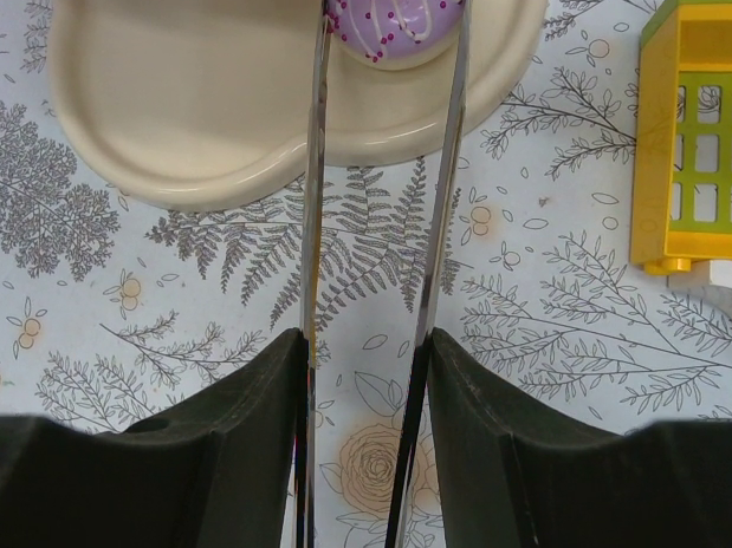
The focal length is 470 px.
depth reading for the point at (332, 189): 8.9 inches.
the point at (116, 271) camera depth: 9.4 inches.
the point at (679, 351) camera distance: 7.6 inches.
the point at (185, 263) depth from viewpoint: 9.2 inches.
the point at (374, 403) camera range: 8.4 inches.
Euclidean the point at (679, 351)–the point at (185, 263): 9.1 inches.
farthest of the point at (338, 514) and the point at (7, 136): The point at (7, 136).
